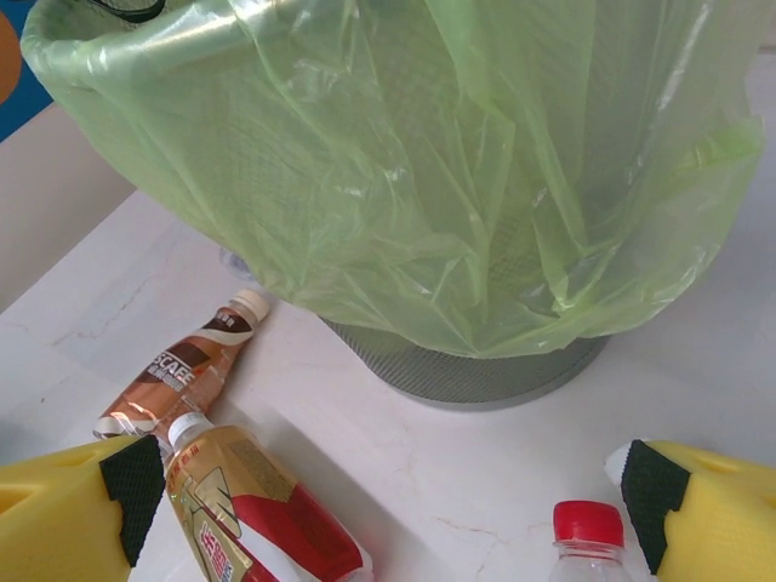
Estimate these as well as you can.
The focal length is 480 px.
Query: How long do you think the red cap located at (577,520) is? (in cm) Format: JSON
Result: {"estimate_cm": 3.3}
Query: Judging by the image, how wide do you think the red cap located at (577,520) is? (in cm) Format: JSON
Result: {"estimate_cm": 1.8}
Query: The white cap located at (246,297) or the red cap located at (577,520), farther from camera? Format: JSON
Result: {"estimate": "white cap"}
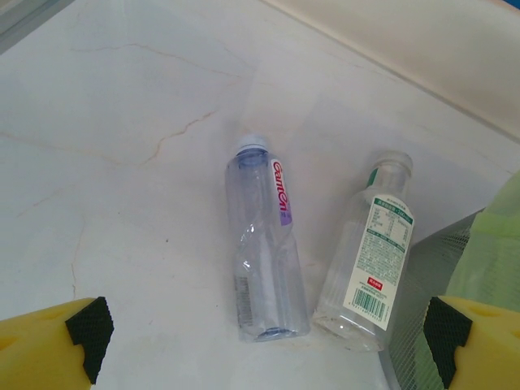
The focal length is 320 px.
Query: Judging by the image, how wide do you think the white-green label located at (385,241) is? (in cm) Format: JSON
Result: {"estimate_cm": 3.9}
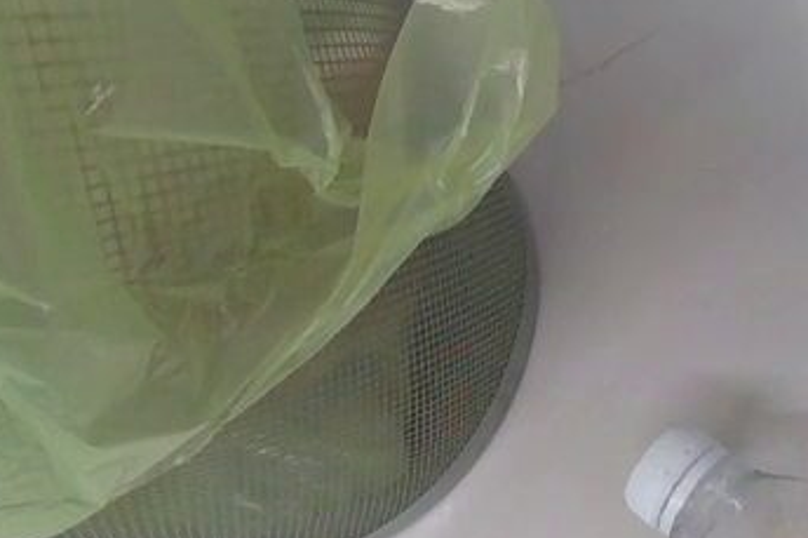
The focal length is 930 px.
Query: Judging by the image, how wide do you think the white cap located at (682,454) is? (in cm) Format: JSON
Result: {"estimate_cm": 1.7}
